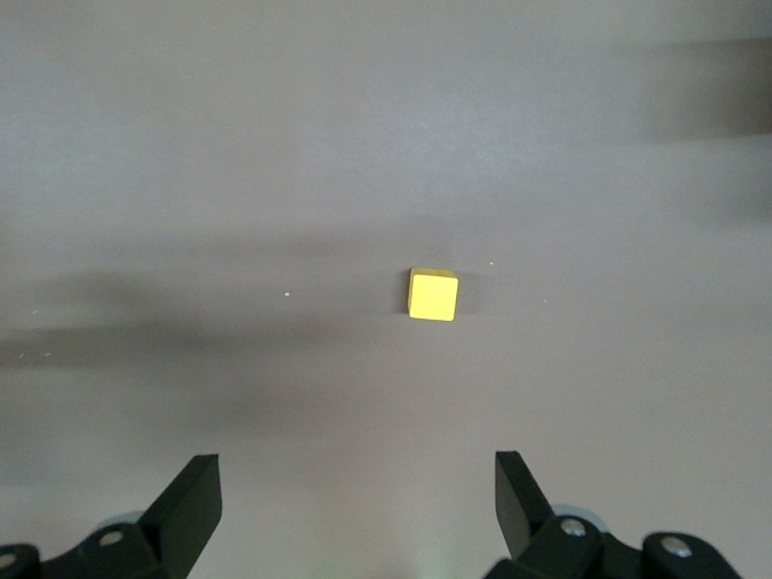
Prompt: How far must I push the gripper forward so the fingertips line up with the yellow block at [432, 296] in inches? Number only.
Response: 14.1

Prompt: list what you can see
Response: A yellow block, a grey surface and two black gripper fingers.

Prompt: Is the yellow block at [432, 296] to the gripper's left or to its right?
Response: right

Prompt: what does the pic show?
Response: A wrist camera view of a yellow block on a plain grey surface, with the open black gripper fingers at the bottom edge.

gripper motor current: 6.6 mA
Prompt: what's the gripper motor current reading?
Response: The gripper motor current is 6.6 mA.

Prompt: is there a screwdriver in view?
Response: No, no screwdriver.

